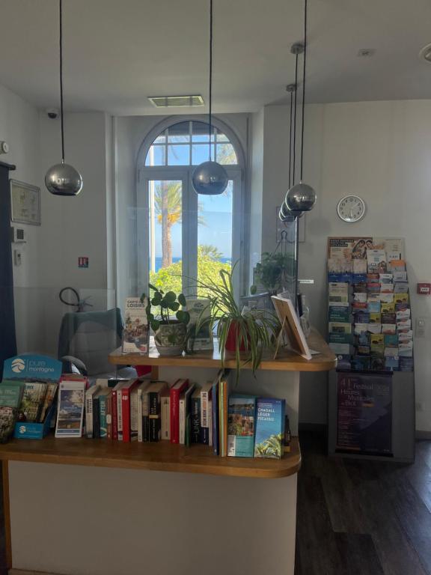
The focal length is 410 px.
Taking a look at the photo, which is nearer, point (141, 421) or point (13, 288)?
point (141, 421)

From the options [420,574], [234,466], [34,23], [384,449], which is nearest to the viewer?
[234,466]

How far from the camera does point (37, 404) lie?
5.96ft

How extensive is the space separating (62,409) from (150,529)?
694mm

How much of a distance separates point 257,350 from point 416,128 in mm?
2895

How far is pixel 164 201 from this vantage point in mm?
4605

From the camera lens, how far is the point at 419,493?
2.73 metres

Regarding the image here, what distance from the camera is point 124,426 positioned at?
1.78 meters

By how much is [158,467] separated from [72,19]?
245 cm

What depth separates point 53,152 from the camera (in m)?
3.97

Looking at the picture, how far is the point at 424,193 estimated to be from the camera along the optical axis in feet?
11.6

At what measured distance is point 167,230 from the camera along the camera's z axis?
455 cm

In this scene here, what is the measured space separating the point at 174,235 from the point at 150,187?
2.08 feet

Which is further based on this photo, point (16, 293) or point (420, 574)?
point (16, 293)

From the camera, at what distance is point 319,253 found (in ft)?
12.0

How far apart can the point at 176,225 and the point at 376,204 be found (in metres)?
2.08

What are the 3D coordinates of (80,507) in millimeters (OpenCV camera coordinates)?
(-627, 1019, 1898)

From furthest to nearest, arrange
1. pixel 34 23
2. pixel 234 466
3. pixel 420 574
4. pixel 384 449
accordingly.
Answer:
pixel 384 449, pixel 34 23, pixel 420 574, pixel 234 466

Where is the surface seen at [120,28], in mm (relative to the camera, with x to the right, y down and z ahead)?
(-572, -1551, 2455)

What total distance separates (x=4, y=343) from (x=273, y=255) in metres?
2.35

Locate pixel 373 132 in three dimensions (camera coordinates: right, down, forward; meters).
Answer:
(1.37, -1.35, 3.57)

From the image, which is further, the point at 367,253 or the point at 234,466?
the point at 367,253

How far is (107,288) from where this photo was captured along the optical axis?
404cm
